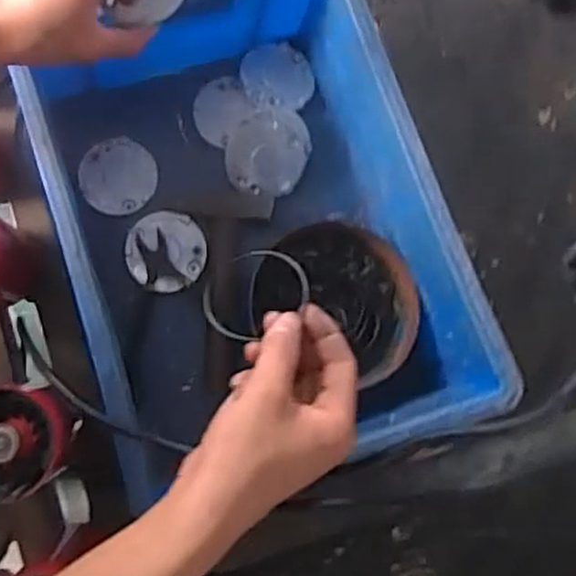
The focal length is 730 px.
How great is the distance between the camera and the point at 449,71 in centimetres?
76.9

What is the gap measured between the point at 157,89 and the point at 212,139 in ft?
0.267

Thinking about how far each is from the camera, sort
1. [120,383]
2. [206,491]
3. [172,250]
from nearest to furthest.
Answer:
[206,491]
[120,383]
[172,250]

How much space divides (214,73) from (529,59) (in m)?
0.333

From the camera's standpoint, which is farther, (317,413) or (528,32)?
(528,32)

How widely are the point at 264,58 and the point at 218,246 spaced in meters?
0.198

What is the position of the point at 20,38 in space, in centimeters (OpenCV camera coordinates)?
(-17.6, -16.4, 44.8)

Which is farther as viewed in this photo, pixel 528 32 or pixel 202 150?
pixel 528 32

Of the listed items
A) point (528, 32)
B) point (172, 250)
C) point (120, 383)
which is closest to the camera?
point (120, 383)

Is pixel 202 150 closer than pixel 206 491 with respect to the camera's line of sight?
No

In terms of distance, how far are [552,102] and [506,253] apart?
0.566 ft

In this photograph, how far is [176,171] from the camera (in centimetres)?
69.7

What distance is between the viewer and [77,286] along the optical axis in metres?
0.535

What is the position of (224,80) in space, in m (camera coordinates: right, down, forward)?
(-0.064, -0.209, 0.717)

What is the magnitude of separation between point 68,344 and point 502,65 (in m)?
0.527

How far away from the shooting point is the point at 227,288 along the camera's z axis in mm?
649

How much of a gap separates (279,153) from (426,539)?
0.376m

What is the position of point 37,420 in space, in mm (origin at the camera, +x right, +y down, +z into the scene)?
(-186, 97, 529)

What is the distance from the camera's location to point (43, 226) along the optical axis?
2.241 ft

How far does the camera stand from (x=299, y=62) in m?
0.724

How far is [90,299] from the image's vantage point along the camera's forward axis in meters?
0.534

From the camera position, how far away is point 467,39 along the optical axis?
778 millimetres

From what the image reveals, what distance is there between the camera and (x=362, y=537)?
69.2cm
